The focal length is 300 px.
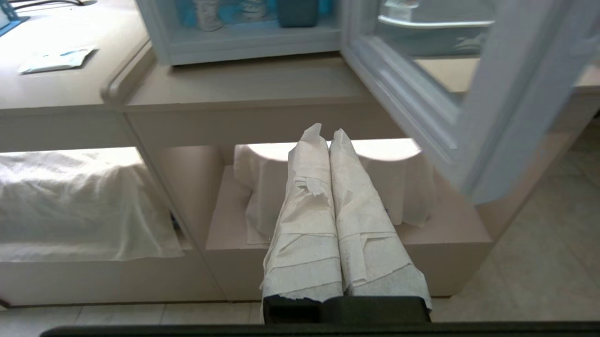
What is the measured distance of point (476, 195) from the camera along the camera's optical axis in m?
0.30

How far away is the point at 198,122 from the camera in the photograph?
0.55 metres

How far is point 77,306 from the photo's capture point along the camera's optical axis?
45.87 inches

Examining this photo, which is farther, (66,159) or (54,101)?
(66,159)

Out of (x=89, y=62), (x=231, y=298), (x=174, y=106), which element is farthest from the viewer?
(x=231, y=298)

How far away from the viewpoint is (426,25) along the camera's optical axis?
1.842ft

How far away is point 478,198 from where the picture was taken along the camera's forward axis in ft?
1.00

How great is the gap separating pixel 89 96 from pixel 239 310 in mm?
892

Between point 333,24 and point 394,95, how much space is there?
0.25 metres

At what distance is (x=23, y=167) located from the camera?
89.0 cm

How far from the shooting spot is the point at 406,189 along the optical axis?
78.5 centimetres

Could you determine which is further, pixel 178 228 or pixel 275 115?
pixel 178 228

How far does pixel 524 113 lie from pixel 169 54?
564 millimetres

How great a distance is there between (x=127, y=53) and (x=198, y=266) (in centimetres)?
63.0

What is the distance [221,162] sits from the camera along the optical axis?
3.469 ft

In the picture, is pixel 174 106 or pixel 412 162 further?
pixel 412 162

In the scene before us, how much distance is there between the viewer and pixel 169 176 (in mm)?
686

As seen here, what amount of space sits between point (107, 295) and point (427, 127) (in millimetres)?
1239

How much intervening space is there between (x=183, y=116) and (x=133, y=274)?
2.283ft

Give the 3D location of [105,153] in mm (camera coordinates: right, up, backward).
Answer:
(-566, 46, -879)

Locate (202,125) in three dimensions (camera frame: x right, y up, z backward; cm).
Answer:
(-17.7, 7.9, -54.8)

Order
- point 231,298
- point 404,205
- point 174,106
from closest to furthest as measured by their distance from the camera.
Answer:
point 174,106
point 404,205
point 231,298

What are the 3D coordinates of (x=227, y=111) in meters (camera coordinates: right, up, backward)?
(-0.127, 0.101, -0.527)
